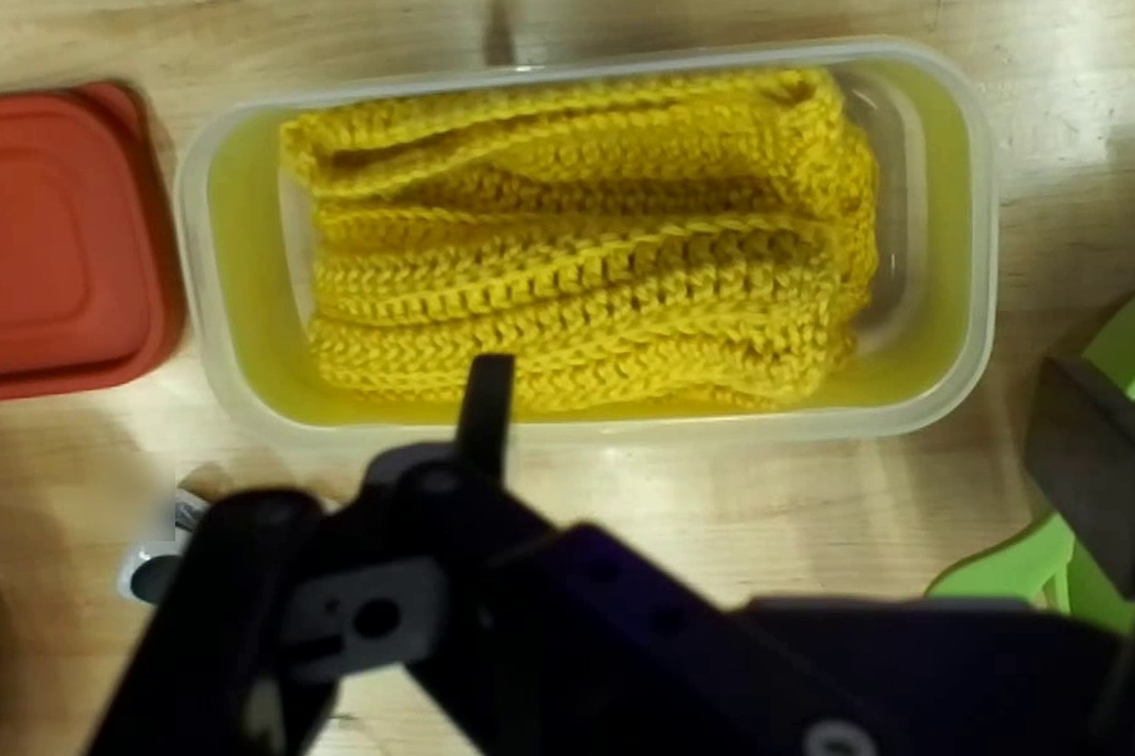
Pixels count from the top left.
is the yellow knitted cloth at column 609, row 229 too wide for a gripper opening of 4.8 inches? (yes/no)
no

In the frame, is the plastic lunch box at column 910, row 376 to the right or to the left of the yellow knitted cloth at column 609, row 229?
right

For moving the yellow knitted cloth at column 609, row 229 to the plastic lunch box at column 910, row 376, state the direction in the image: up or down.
down

